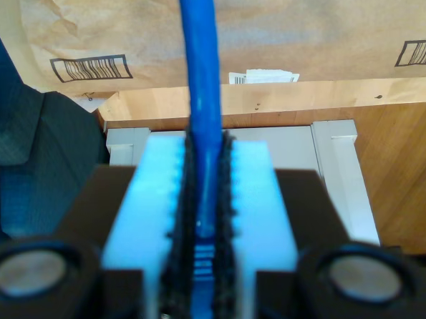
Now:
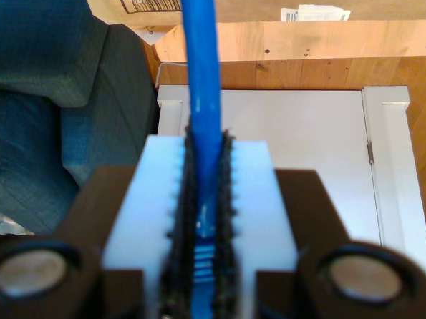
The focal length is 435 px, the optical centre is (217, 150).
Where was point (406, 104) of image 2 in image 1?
[354, 137]
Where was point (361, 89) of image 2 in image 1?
[311, 124]
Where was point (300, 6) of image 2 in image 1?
[248, 70]
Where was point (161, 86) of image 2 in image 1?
[110, 130]
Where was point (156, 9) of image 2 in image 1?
[94, 77]
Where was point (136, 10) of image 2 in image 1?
[72, 78]
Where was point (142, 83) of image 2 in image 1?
[89, 129]
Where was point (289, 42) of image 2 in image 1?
[239, 98]
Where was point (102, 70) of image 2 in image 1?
[44, 122]
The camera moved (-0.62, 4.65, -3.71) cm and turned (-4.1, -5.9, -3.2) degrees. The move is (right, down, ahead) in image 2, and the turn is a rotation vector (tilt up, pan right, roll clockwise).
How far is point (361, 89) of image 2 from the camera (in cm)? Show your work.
In image 1: (311, 124)
Lens distortion: small
With the camera's turn undone = (311, 124) rotated by (4.1, 5.9, 3.2) degrees = (362, 98)
Parallax in y = 98 − 89 = 9 px, too small to triangulate
Depth by eye ≈ 211.1 cm
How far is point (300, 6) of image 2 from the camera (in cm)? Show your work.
In image 1: (248, 70)
Lens distortion: small
With the camera's turn undone = (248, 70) rotated by (4.1, 5.9, 3.2) degrees = (300, 39)
Parallax in y = 39 − 6 = 33 px
Pixels from centre = 39 − 150 = -111 px
Depth = (focal length × move down − pixels from centre × move ahead) / parallax = (435 × 4.65 − (-111) × (-3.71)) / 33 = (2022.75 − 411.81) / 33 = 1610.94 / 33 = 48.8 cm
